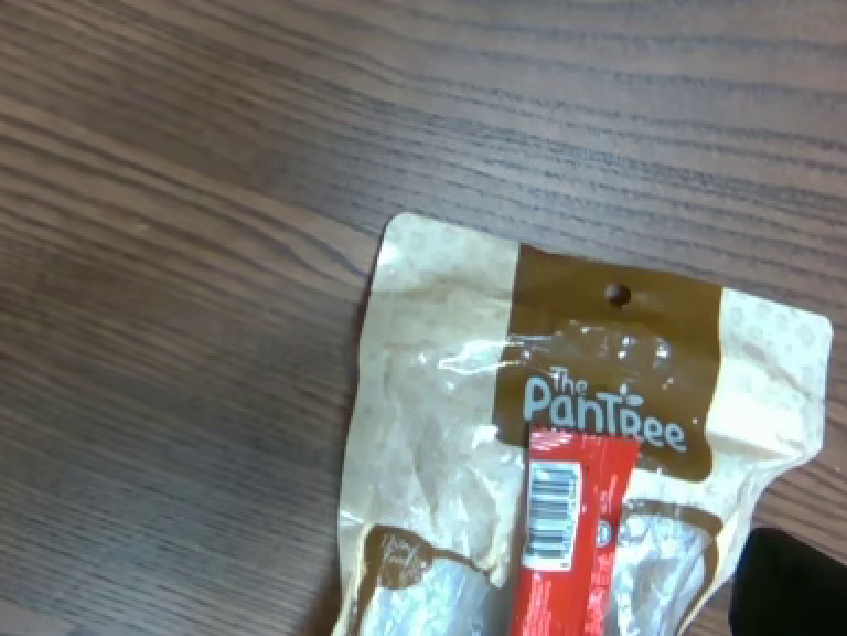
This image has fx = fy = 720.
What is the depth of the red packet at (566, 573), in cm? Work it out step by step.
Actual span ≈ 2.7 cm
Endpoints: (521, 568), (609, 579)
Span in pixels = √((609 - 521)² + (579 - 568)²) = 89 px
Depth = focal length × actual span / span in pixels = 720 × 2.7 / 89 = 21.8 cm
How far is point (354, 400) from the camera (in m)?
0.239
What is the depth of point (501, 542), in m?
0.220
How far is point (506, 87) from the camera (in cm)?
22.8
